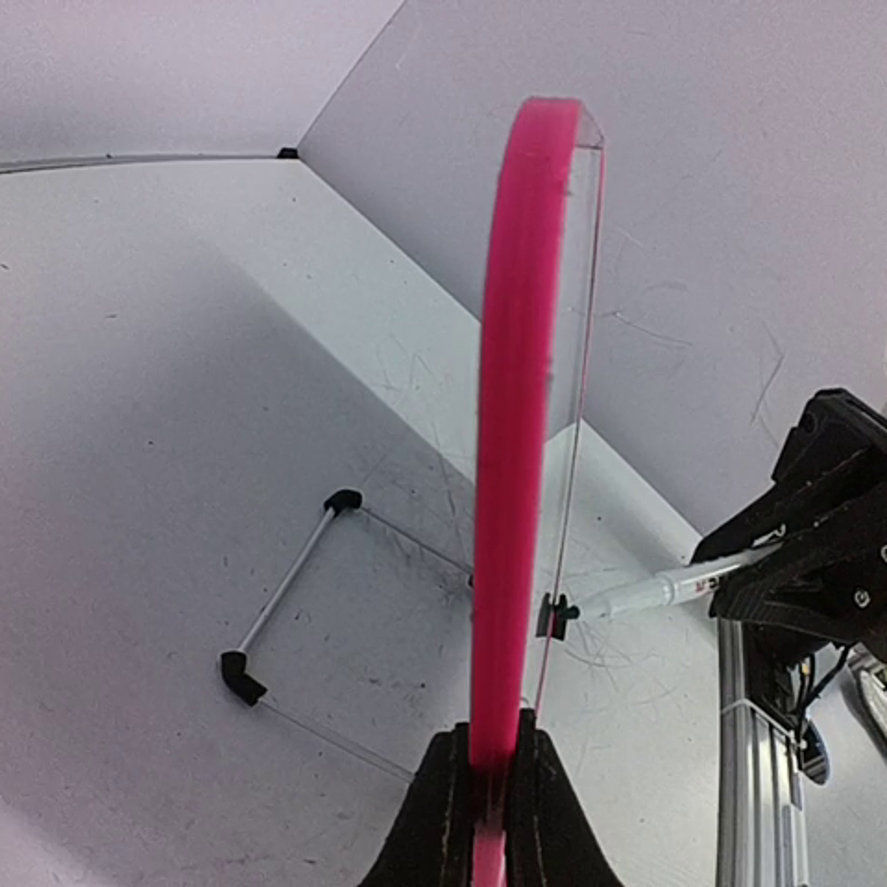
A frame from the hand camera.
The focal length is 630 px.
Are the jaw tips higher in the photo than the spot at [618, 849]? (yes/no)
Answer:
Yes.
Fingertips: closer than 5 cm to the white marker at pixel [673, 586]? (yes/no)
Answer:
No.
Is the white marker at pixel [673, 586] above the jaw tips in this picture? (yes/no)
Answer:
Yes.
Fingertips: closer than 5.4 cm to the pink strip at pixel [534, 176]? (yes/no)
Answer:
No.
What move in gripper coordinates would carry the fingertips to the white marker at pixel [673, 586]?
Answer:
Right 5.0 cm; down 2.6 cm; forward 7.2 cm.
